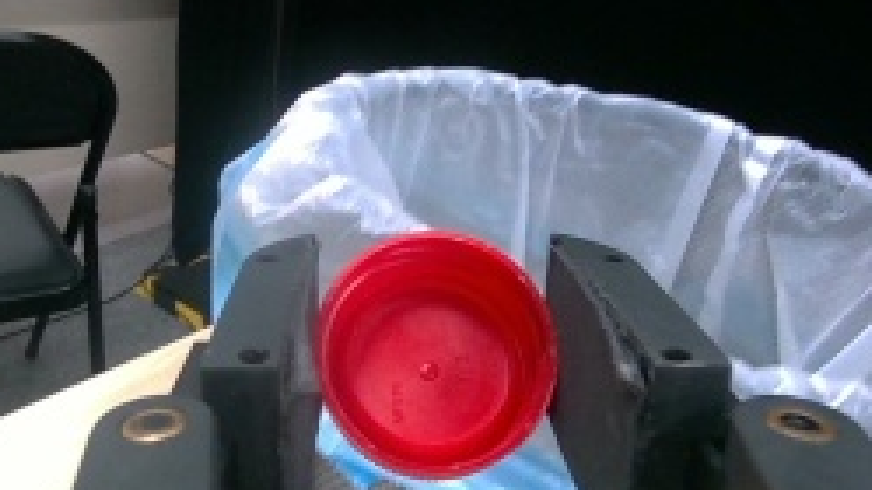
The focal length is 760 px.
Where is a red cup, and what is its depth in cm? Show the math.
Location: (432, 355)
Edges: (437, 232), (437, 477)
Apparent size = 477 − 232 = 245 px
Real size ≈ 3.0 cm
Depth = focal length × real size / apparent size = 760 × 3.0 / 245 = 9.3 cm
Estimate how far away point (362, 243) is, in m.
0.188
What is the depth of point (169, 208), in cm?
214.1
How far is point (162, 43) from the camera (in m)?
1.792
